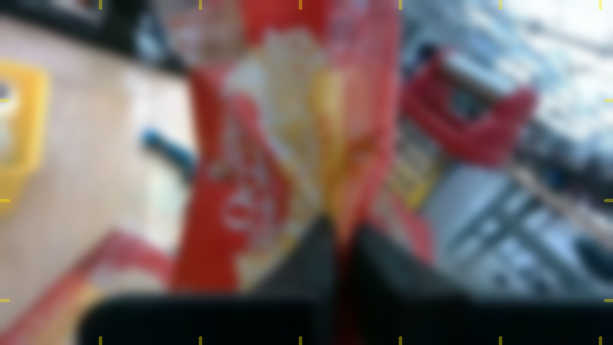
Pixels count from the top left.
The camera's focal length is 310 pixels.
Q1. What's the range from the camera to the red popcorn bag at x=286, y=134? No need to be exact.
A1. 11 centimeters

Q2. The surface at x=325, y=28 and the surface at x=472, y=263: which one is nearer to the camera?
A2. The surface at x=325, y=28

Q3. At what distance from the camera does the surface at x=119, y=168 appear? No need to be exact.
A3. 32 centimeters

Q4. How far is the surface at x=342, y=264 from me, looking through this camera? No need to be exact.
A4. 9 centimeters

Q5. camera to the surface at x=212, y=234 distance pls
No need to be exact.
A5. 12 centimeters

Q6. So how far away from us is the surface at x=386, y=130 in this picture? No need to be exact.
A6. 10 centimeters

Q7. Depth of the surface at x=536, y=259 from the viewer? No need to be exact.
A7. 217 centimeters

